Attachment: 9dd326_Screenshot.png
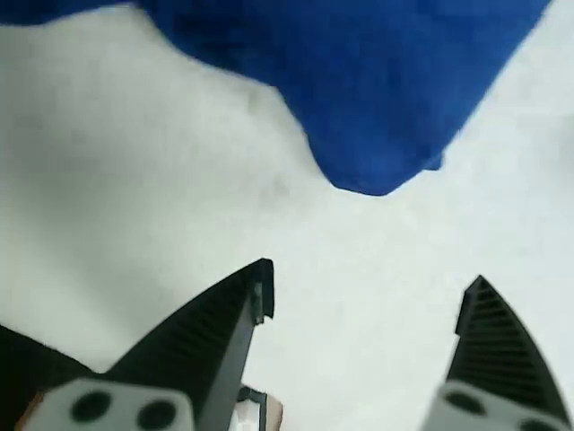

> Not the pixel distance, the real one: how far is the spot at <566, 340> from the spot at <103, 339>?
27.0 cm
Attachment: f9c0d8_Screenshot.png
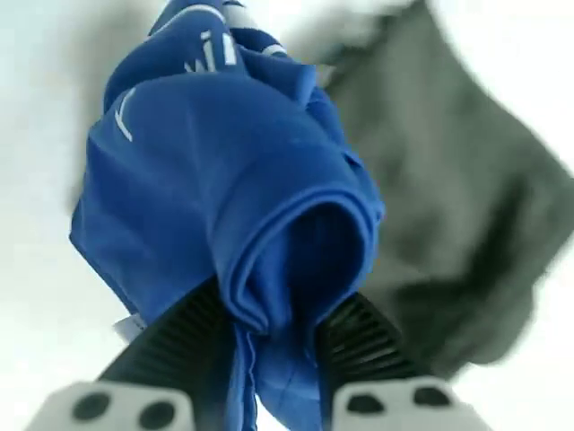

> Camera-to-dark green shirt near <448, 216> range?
29.1 cm
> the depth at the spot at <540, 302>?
34.4 cm
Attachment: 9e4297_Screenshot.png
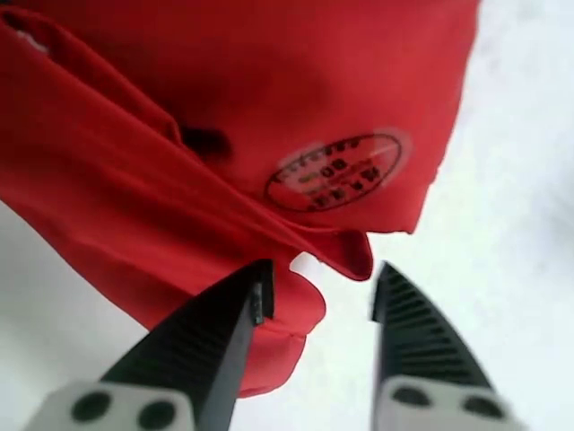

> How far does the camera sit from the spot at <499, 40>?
12.8 cm
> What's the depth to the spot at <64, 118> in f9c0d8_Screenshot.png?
20.7 cm
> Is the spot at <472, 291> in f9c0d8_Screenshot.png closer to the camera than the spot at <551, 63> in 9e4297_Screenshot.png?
no
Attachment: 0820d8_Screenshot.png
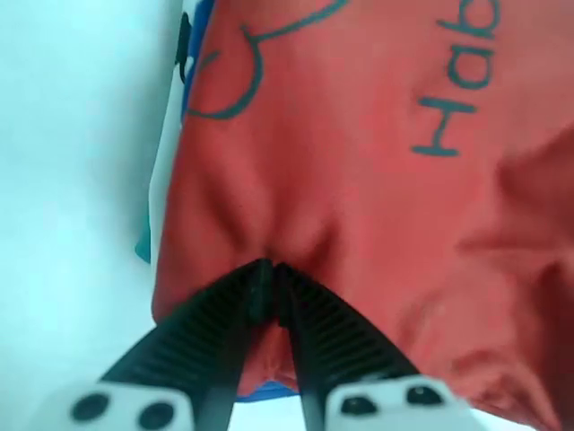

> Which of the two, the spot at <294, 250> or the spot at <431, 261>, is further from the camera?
the spot at <431, 261>
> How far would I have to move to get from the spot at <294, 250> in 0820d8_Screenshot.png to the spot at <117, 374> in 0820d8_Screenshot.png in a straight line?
7.0 cm
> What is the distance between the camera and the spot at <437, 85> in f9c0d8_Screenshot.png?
27.1 cm
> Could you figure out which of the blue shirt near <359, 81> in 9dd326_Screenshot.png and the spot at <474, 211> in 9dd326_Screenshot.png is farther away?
the spot at <474, 211> in 9dd326_Screenshot.png
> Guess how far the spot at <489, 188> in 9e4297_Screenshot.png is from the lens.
14.9 cm
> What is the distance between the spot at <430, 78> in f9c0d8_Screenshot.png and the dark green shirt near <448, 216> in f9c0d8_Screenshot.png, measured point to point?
9.6 cm
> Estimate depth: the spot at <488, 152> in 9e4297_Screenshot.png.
14.3 cm
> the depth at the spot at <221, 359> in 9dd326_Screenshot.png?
8.9 cm
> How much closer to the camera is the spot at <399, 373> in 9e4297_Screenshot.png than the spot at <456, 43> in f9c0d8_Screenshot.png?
18.9 cm
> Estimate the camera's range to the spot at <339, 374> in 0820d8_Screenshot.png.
8.4 cm
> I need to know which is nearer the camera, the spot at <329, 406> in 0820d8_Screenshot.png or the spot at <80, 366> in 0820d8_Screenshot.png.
the spot at <329, 406> in 0820d8_Screenshot.png
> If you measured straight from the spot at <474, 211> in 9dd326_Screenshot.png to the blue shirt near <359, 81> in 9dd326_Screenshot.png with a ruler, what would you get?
7.8 cm
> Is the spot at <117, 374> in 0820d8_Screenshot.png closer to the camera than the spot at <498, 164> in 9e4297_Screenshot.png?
yes
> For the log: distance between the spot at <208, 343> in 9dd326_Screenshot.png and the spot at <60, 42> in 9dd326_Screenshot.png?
13.3 cm
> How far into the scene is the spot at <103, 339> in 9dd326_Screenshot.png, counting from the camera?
26.2 cm
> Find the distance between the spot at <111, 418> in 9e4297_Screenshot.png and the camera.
7.0 cm
